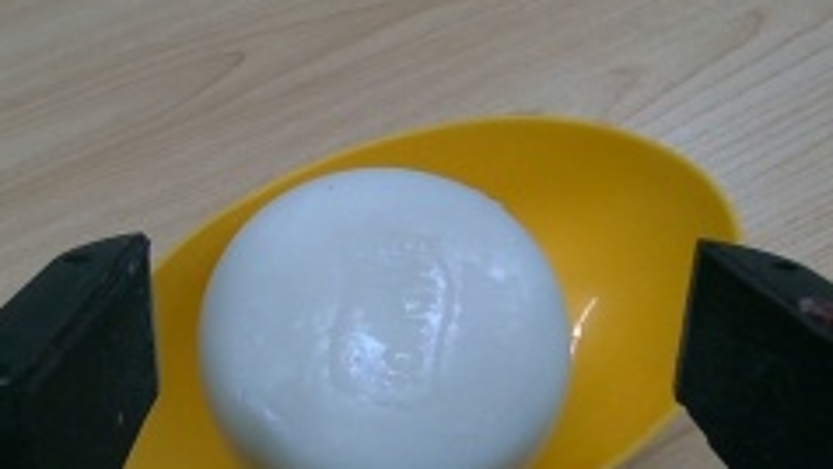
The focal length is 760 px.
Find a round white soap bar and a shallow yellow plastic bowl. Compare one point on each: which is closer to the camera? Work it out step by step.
Round white soap bar: pixel (386, 327), depth ≈ 12.5 cm
Shallow yellow plastic bowl: pixel (614, 201), depth ≈ 15.7 cm
Depths: 12.5 < 15.7
Answer: round white soap bar
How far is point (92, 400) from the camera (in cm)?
7.8
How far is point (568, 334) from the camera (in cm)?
13.0
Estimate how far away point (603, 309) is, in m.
0.16
